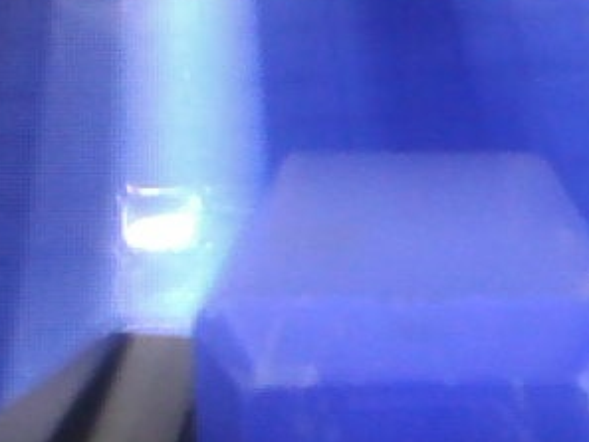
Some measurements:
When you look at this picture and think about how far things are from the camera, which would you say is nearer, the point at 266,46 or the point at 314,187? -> The point at 314,187 is in front.
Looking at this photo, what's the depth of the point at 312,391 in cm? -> 8.4 centimeters or so.
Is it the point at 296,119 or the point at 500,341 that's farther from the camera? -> The point at 296,119 lies farther out.
